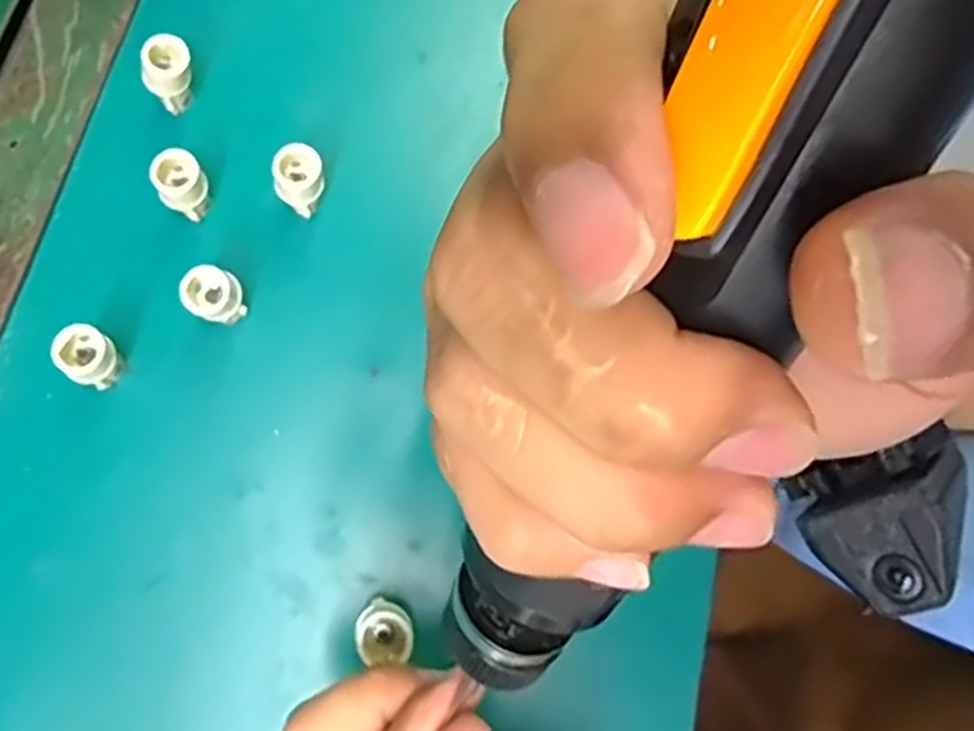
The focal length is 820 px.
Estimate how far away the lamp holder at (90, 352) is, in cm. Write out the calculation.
Edges: (57, 334), (117, 379)
Actual size ≈ 3.0 cm
Size in the image = √((117 - 57)² + (379 - 334)²) = 75 px
Depth = focal length × actual size / size in the image = 820 × 3.0 / 75 = 32.8 cm
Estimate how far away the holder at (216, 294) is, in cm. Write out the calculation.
Edges: (179, 294), (243, 294)
Actual size ≈ 2.6 cm
Size in the image = 243 - 179 = 64 px
Depth = focal length × actual size / size in the image = 820 × 2.6 / 64 = 33.3 cm
